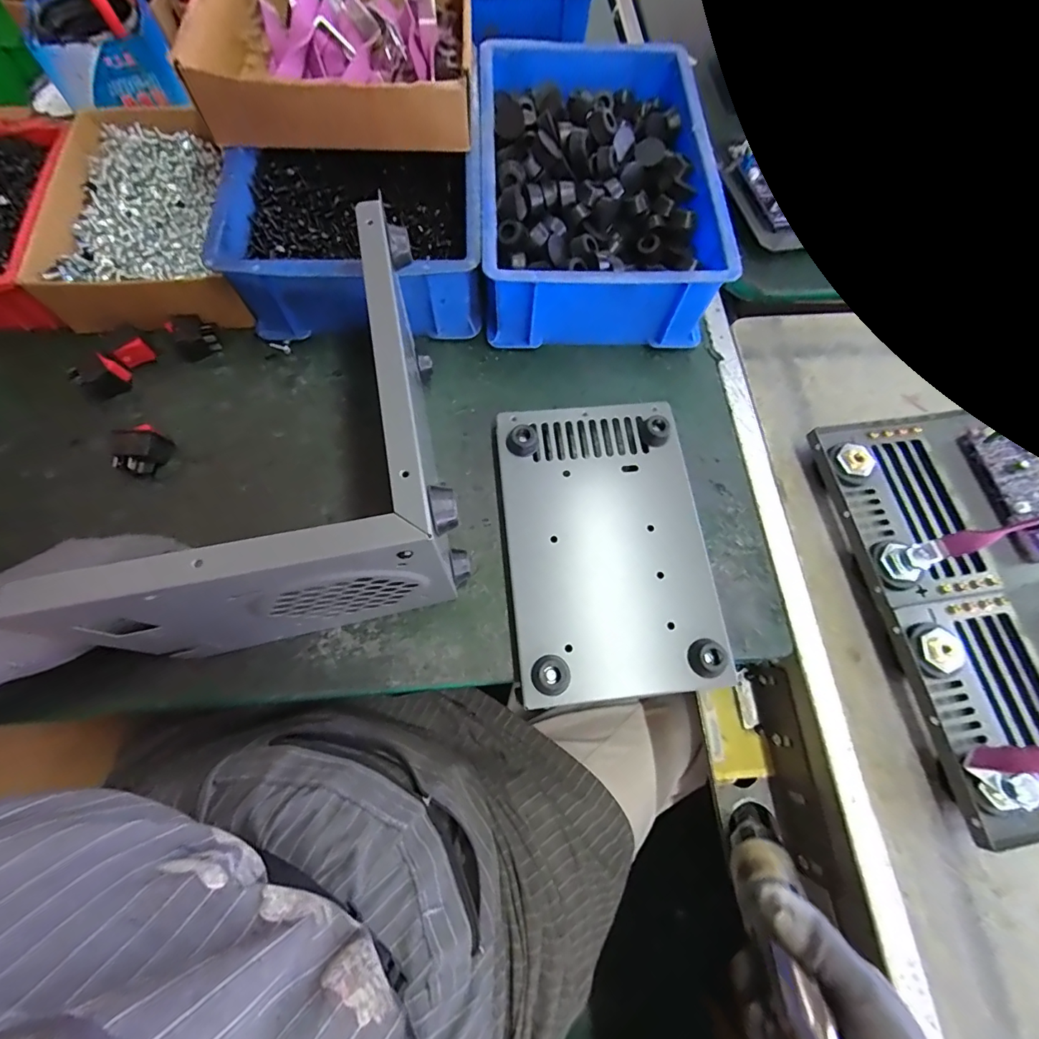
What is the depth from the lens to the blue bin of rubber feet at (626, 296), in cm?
43.9
